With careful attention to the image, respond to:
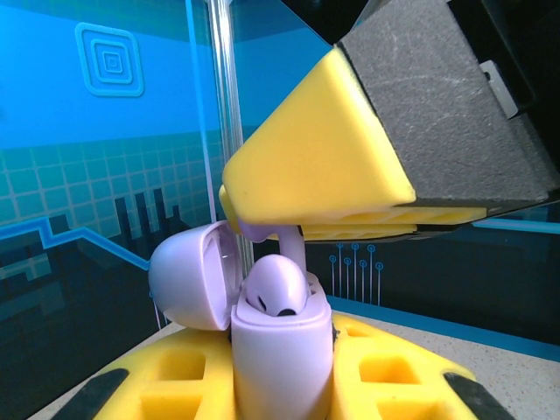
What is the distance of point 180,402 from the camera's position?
0.058 m

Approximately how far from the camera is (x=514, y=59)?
8.3cm

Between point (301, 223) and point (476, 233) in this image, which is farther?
point (476, 233)

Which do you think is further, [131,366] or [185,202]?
[185,202]

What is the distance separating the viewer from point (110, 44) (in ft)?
1.950

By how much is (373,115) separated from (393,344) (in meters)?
0.046

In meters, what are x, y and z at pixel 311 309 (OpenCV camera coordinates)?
(0.006, 0.019, 0.064)

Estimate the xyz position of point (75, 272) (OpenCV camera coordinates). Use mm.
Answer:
(-344, 106, 569)

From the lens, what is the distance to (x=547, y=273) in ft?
1.907

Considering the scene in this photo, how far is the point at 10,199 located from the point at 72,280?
16.1 cm

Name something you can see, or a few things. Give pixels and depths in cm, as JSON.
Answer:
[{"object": "lavender earbud", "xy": [294, 249], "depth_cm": 8.3}, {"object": "lavender case", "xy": [280, 349], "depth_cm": 5.9}]

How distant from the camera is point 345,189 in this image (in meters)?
0.068

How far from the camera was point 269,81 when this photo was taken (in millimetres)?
774

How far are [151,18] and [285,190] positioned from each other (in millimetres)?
735

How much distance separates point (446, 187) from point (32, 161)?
1.976 ft

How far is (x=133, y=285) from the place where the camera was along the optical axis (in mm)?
666

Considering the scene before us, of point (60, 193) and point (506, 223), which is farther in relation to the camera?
point (506, 223)

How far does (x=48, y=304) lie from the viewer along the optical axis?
0.537 m
